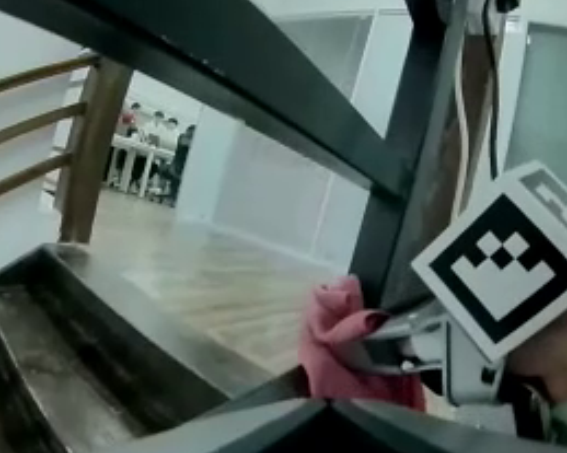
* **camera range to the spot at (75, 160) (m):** 1.276
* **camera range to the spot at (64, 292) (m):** 1.050
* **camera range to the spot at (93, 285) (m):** 0.944
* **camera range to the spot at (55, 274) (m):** 1.096
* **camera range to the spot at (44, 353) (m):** 0.789
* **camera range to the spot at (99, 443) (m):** 0.561
